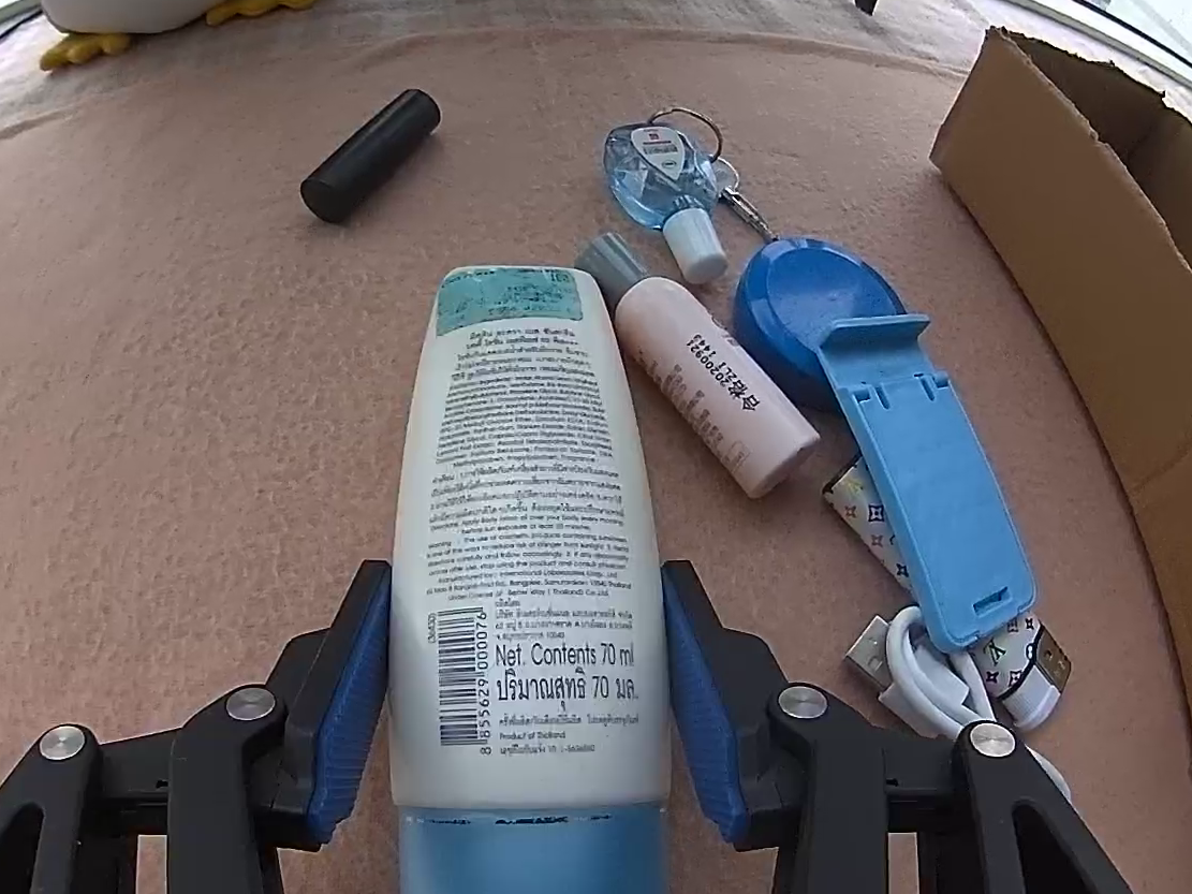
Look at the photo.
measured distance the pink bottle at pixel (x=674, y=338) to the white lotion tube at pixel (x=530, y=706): 8.3 centimetres
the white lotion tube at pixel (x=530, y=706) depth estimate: 8.7 centimetres
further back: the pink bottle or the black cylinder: the black cylinder
